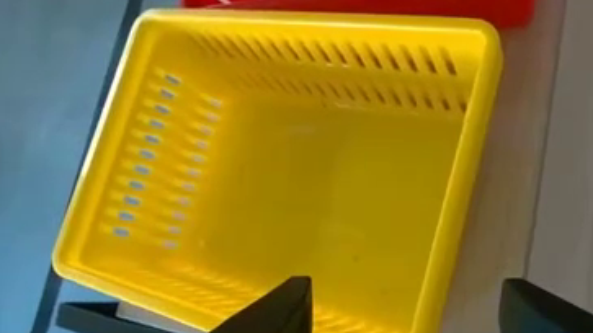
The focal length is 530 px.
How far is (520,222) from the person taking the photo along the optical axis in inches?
7.69

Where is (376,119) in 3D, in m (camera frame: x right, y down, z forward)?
(0.038, -0.021, 0.247)

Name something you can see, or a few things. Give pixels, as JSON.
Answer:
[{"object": "yellow basket", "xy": [283, 224]}]

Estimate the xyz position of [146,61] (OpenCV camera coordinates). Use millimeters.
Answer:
(-68, -48, 259)

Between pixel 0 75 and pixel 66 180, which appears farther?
pixel 0 75

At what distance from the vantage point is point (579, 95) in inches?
13.33

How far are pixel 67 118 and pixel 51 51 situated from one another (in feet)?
1.037

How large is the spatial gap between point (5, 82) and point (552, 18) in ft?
7.534

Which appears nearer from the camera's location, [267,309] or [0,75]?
[267,309]

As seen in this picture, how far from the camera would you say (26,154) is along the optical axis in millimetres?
1985

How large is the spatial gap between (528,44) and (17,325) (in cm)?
192.4

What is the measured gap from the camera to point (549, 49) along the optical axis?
212 mm

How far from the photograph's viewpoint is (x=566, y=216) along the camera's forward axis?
1.048 feet

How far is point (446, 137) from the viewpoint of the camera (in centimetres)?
22.5

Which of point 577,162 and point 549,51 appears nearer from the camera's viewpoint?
point 549,51

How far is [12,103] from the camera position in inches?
83.07

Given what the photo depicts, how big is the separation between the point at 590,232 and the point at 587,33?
0.459ft

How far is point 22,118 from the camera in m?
2.052
